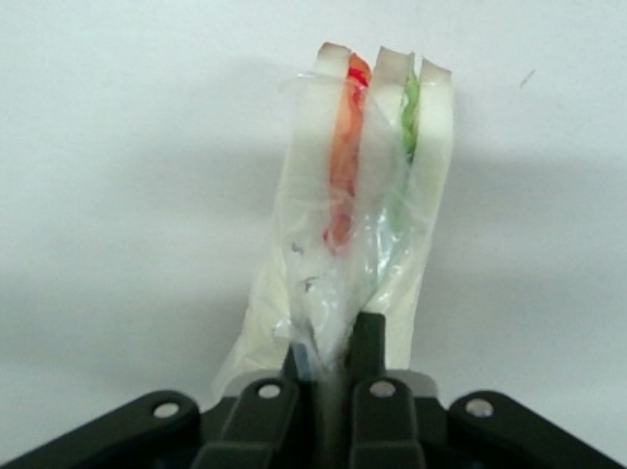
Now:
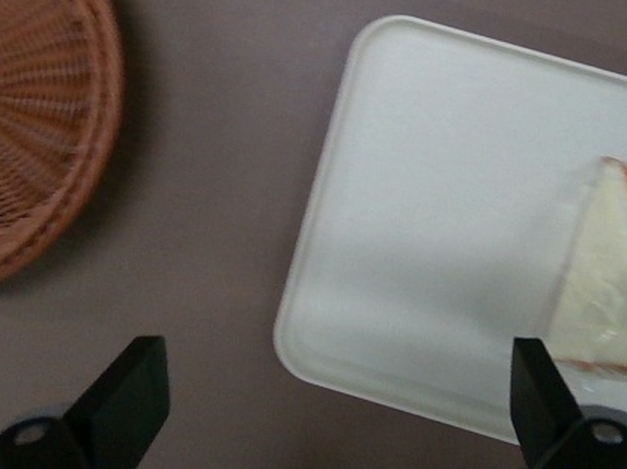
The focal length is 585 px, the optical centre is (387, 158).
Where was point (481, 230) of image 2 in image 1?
[190, 209]
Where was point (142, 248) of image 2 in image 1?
out of view
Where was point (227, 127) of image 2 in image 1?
out of view
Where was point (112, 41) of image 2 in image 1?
out of view
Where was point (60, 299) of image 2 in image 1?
out of view
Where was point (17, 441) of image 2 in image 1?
on the gripper
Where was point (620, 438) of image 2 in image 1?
on the gripper
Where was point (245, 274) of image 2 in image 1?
out of view
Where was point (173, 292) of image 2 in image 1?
out of view
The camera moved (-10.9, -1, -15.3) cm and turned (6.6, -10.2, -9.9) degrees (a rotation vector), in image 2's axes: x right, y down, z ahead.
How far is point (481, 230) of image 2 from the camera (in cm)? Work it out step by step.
Same point in image 1: (190, 209)
Lens distortion: small
Without the rotation = (190, 209) rotated by (-6.6, 10.2, 9.9) degrees = (287, 249)
Shift in x = 287 - 481 = -194 px
Pixels from centre = 287 - 387 = -100 px
Depth = (focal length · move right - pixels from centre · move ahead) / shift = (585 · (-10.9) - (-100) · (-15.3)) / (-194) = (-6376.5 - 1530) / (-194) = -7906.5 / (-194) = 40.8 cm
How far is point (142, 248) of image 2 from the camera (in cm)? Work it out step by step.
Same point in image 1: out of view, so can't triangulate
Depth ≈ 42.4 cm
